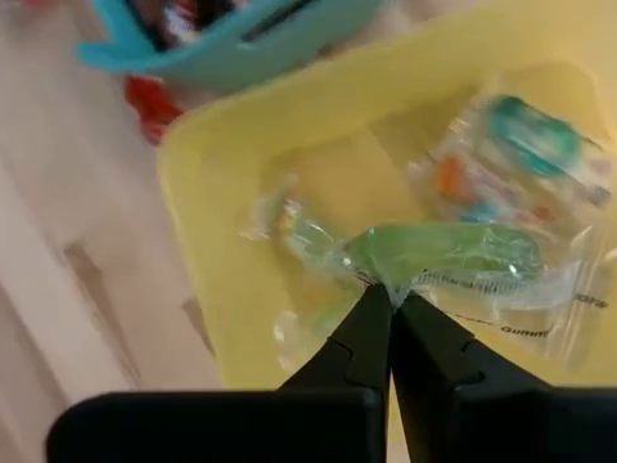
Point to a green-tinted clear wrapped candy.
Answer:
(429, 251)

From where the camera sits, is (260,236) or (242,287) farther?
(260,236)

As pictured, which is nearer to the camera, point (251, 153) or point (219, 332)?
point (219, 332)

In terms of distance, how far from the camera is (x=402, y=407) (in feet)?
0.277

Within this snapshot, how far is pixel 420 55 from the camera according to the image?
0.148 meters

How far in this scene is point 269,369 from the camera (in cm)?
17.4

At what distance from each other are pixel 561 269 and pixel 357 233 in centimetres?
9.3

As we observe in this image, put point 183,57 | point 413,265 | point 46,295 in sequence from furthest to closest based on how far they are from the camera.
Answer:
point 46,295, point 183,57, point 413,265

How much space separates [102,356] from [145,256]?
0.063 m

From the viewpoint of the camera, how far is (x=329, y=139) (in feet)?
0.668

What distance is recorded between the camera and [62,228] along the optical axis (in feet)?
0.809

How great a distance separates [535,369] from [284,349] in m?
0.114

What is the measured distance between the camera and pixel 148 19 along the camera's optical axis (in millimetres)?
183

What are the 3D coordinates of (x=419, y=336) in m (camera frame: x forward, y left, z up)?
(0.073, -0.020, -0.019)

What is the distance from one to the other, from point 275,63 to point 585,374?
19.8cm

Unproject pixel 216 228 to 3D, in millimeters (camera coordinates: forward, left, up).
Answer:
(177, 37, 1)

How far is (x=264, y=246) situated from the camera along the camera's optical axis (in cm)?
21.1

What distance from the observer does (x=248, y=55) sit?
0.161 meters
